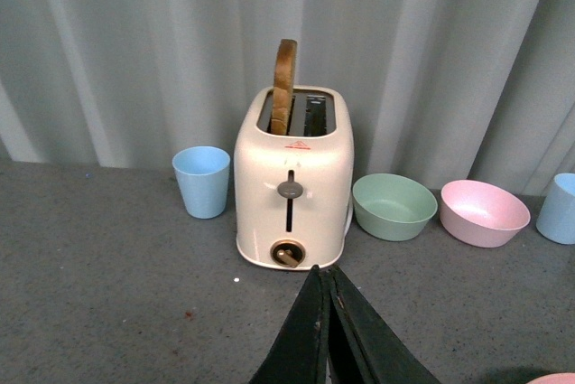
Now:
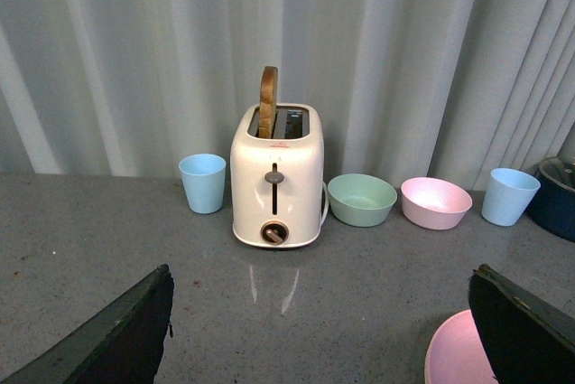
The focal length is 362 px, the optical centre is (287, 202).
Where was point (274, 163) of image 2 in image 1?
[291, 171]
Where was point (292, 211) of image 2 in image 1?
[311, 229]
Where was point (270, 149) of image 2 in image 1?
[285, 151]
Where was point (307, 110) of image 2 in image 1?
[331, 96]
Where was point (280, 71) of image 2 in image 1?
[299, 48]
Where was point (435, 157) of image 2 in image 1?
[480, 154]
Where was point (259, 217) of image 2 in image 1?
[269, 233]
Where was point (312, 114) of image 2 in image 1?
[338, 102]
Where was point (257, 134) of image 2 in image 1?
[269, 127]
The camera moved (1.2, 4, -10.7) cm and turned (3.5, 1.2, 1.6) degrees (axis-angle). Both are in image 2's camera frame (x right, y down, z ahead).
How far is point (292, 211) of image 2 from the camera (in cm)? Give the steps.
In image 1: (311, 229)
Lens distortion: small
With the camera's turn undone = (311, 229) rotated by (-3.5, -1.2, -1.6) degrees = (305, 251)
Disparity in y = 251 - 211 = 40 px
Pixels from centre = 251 - 202 = 49 px
Depth = (focal length * move down - pixels from centre * move ahead) / disparity = (362 * 4 - 49 * (-10.7)) / 40 = (1448 - (-524.3)) / 40 = 1972.3 / 40 = 49.3 cm
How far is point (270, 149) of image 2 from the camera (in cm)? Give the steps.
In image 1: (285, 151)
Lens distortion: small
With the camera's turn undone = (285, 151) rotated by (-3.5, -1.2, -1.6) degrees = (276, 174)
Disparity in y = 174 - 149 = 25 px
Pixels from centre = 174 - 202 = -28 px
Depth = (focal length * move down - pixels from centre * move ahead) / disparity = (362 * 4 - (-28) * (-10.7)) / 25 = (1448 - 299.6) / 25 = 1148.4 / 25 = 45.9 cm
